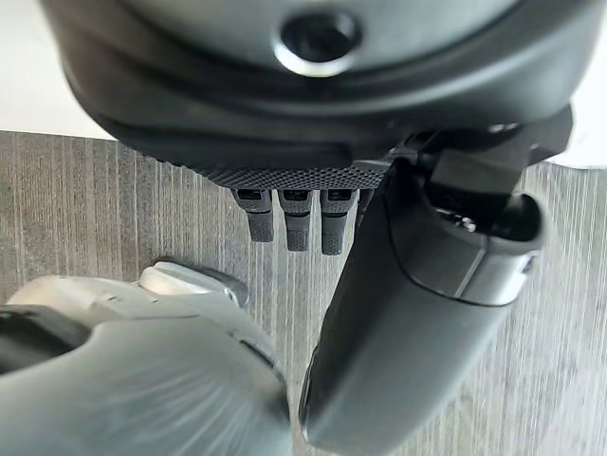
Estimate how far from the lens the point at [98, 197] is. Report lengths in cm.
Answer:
52.6
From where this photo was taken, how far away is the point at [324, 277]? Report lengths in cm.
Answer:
62.3
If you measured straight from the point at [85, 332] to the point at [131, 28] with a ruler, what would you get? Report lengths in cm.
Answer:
13.1
